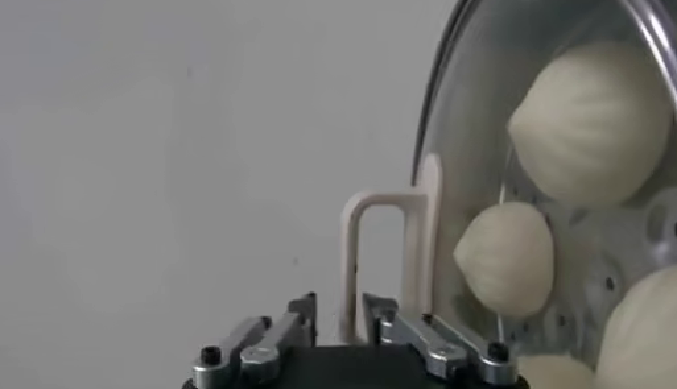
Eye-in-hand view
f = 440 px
Operator: lid handle visible?
Robot: yes
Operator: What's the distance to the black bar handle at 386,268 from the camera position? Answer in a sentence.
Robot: I can't find the black bar handle in this picture.
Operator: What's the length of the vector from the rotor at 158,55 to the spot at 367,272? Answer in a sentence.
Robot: This photo doesn't show any rotor.
